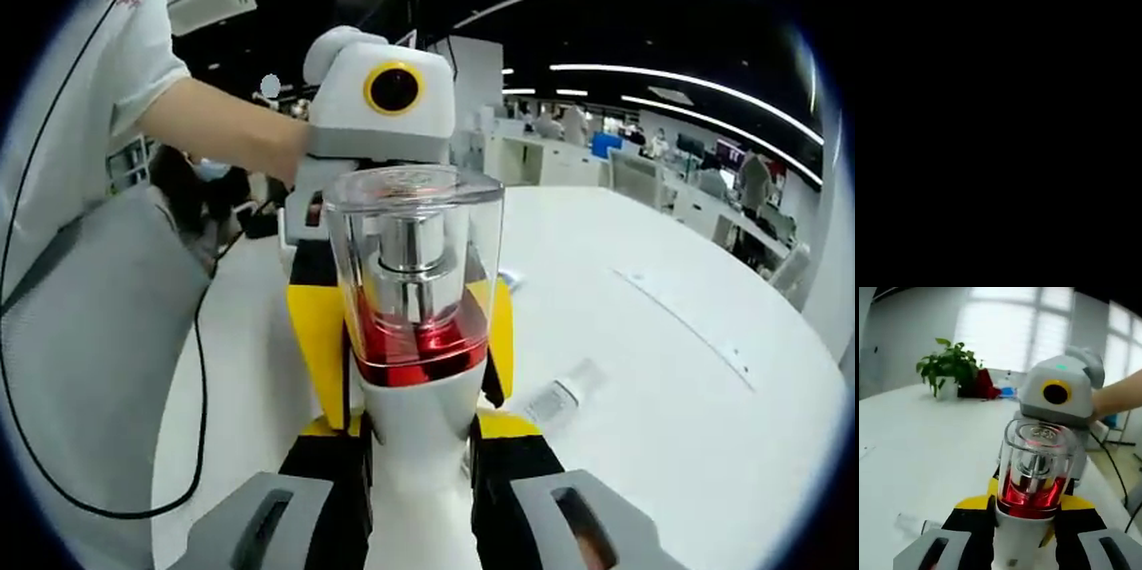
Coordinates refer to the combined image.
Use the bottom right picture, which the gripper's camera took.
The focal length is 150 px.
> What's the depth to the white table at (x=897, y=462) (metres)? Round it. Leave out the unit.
0.28
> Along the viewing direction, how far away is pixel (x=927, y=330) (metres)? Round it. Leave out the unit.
2.01
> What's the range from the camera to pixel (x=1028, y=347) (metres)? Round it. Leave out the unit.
2.10
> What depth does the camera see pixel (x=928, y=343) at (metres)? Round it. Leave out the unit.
2.09
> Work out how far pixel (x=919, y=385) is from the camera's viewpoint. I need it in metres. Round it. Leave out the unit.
1.26
